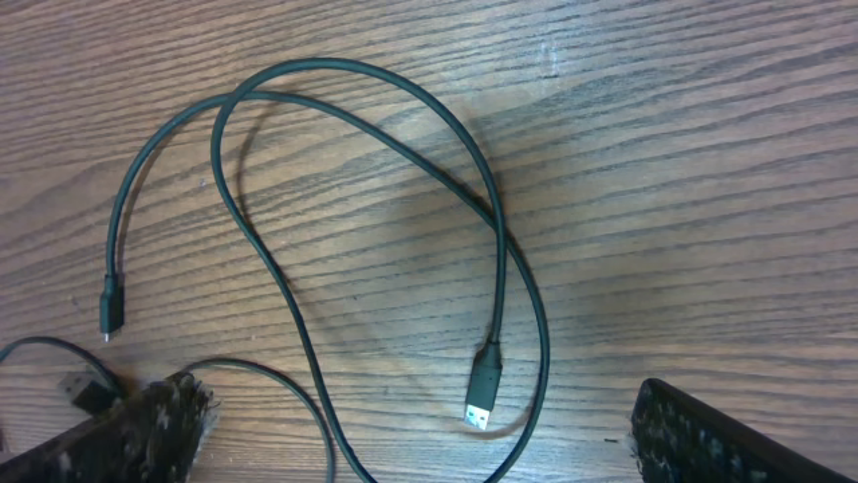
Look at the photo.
The left/right displacement of the small plug seen at 487,361 relative to the tool tip is 0.03 metres right.
Measured from the camera, the small plug seen at 487,361 is 0.21 metres away.
